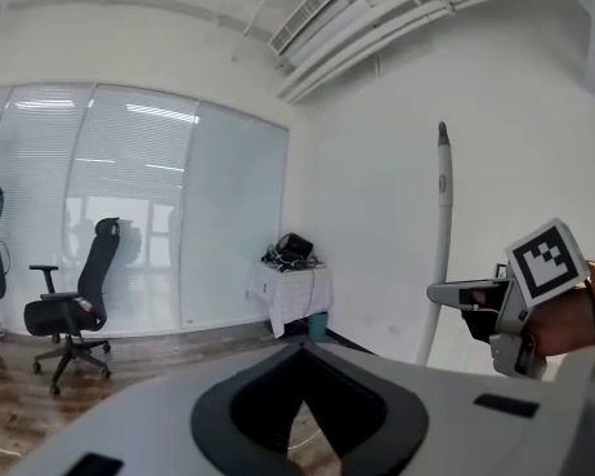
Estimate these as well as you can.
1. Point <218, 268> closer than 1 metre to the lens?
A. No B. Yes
A
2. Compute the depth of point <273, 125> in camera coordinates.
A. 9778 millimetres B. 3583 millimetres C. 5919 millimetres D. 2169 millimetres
D
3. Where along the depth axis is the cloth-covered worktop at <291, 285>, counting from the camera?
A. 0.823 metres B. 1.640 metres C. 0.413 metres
B
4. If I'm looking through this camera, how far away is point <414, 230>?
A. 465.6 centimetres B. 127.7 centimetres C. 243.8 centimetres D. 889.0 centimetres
B
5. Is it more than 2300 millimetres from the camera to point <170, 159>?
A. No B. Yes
A
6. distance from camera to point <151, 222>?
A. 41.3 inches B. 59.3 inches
B
